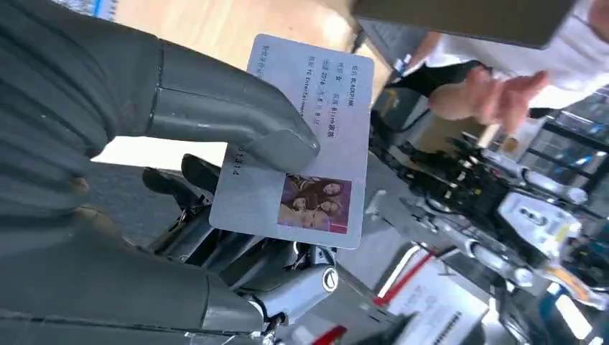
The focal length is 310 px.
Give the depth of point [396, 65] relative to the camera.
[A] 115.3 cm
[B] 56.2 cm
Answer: [B]
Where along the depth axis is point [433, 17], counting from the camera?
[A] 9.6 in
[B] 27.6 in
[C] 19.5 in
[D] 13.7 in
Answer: [D]
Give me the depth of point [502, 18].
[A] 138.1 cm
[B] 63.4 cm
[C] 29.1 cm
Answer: [C]
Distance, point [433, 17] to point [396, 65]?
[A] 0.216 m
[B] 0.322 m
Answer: [A]
